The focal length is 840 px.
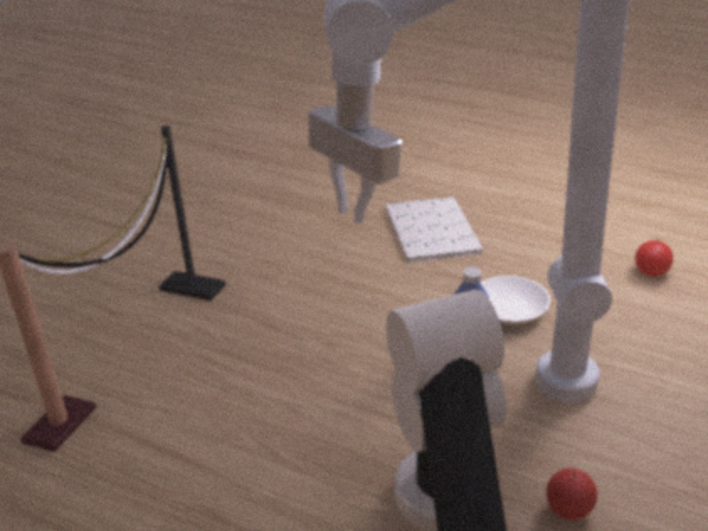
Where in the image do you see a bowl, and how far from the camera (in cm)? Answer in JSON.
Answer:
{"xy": [517, 298], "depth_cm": 159.9}

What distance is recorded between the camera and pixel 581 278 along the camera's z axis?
1.242 meters

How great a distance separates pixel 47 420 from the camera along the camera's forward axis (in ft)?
4.434

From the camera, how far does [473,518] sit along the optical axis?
955 mm

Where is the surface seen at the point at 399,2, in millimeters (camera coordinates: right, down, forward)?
(56, -314, 1014)

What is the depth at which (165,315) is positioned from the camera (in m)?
1.605

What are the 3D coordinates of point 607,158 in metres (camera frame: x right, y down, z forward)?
(0.350, -0.147, 1.141)

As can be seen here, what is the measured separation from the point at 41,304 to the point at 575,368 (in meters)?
0.999

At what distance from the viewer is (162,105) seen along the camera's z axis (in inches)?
97.57

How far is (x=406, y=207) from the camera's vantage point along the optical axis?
1.897 meters

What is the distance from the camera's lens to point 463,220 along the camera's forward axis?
1838mm

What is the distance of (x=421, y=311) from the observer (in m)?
1.034

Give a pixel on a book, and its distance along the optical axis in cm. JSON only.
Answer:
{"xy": [433, 231], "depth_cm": 180.6}
